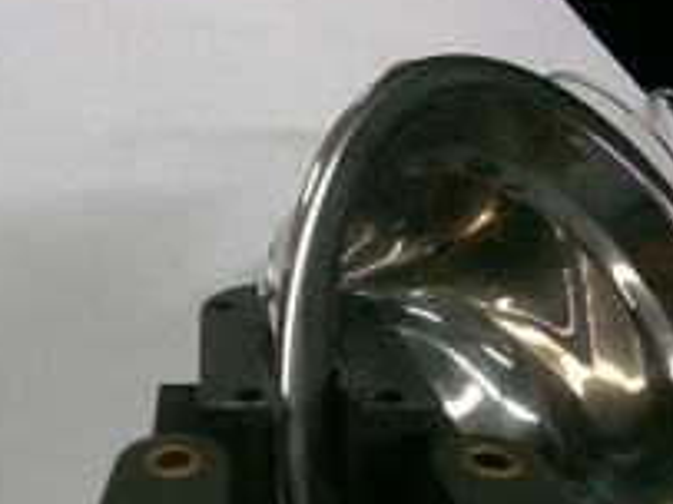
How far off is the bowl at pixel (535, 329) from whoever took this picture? around 0.169 m
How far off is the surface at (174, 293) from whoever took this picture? around 0.230 m
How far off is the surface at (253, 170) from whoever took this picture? around 0.288 m
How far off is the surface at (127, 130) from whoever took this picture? around 0.263 m
